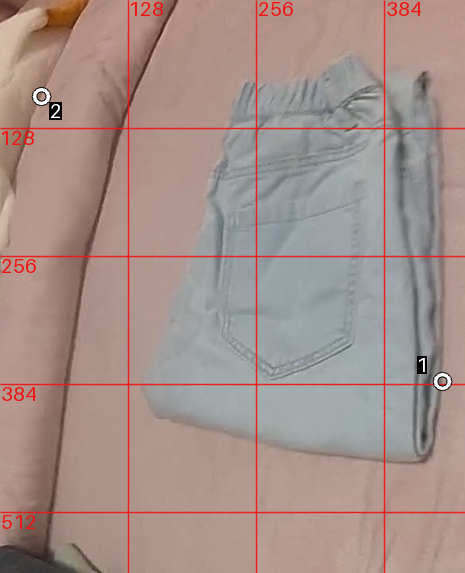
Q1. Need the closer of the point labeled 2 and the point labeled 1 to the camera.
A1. point labeled 1

